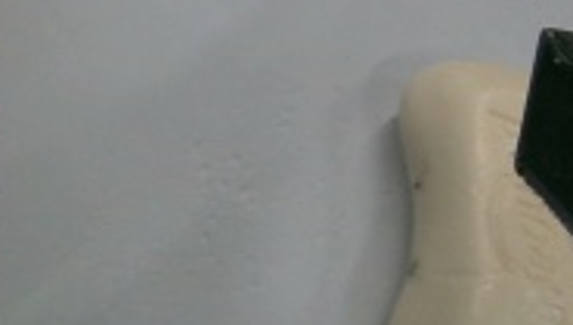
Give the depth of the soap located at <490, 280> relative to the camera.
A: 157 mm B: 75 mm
A
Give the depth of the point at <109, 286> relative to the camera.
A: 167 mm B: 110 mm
A
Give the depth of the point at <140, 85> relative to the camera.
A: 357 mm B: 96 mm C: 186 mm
C
